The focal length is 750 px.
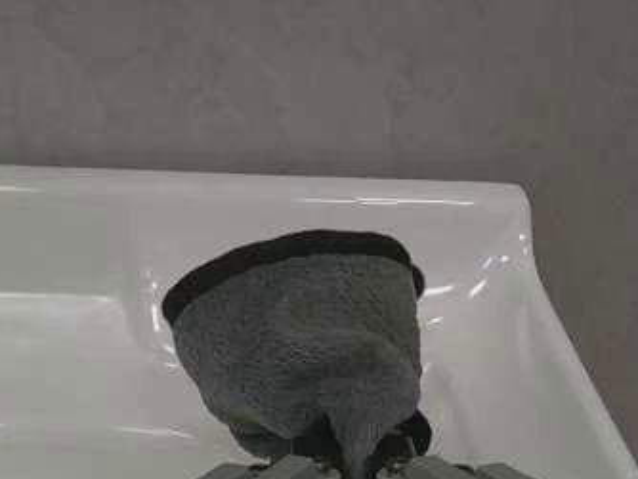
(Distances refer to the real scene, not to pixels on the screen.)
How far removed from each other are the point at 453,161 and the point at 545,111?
0.058 metres

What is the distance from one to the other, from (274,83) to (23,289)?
177 mm

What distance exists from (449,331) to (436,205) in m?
0.071

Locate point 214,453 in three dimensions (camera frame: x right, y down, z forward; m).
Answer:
(-0.049, 0.102, 0.349)

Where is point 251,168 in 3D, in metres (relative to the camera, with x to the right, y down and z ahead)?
(-0.038, -0.039, 0.421)

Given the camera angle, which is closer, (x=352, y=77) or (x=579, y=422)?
(x=579, y=422)

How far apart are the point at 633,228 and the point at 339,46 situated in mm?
234

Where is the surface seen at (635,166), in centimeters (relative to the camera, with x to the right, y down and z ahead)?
(19.2, -4.4, 45.6)

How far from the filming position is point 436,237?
0.416 metres

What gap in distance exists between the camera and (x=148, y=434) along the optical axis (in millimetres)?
353

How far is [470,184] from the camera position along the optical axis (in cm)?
43.4

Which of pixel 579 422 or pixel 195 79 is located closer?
pixel 579 422

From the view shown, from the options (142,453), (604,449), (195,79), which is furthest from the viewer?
(195,79)

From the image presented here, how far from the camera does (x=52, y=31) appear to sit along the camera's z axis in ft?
1.201

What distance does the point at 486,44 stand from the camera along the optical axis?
398 millimetres

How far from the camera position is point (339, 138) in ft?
1.373

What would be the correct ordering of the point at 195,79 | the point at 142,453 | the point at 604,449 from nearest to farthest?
the point at 604,449 → the point at 142,453 → the point at 195,79

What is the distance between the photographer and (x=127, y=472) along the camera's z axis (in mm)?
343

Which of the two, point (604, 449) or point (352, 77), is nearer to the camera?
point (604, 449)

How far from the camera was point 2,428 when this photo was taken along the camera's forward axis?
345 millimetres

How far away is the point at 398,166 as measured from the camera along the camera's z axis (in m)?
0.434

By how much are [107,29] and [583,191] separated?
29.2 centimetres

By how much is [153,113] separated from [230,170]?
5.3 centimetres
